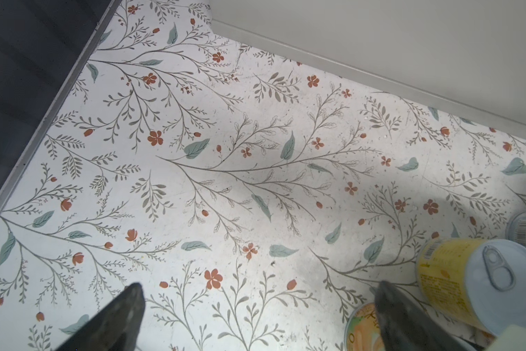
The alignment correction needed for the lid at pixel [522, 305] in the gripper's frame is 22 cm right and 10 cm down.
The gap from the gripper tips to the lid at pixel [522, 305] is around 25 cm.
